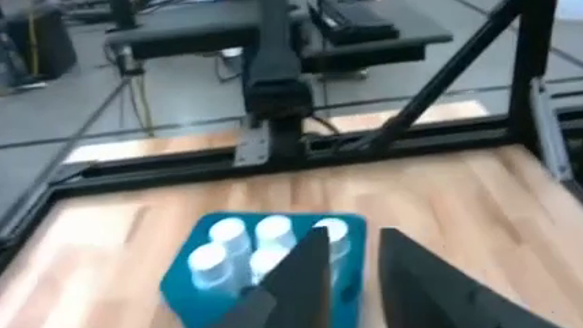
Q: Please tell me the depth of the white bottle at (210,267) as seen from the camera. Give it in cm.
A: 40.1 centimeters
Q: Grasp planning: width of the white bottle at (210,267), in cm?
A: 3.5 centimeters
